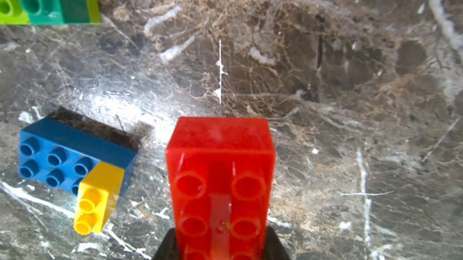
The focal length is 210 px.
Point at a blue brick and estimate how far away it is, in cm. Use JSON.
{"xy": [59, 152], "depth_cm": 12.8}
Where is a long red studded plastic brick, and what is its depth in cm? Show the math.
Location: (220, 152)
Opposite edges: (172, 204), (268, 206)
Apparent size = √((268 - 172)² + (206 - 204)²) = 96 px
Actual size ≈ 3.1 cm
Depth = focal length · actual size / apparent size = 210 · 3.1 / 96 = 6.8 cm
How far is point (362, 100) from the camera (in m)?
0.13
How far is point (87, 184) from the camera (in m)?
0.11
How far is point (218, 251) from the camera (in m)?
0.08
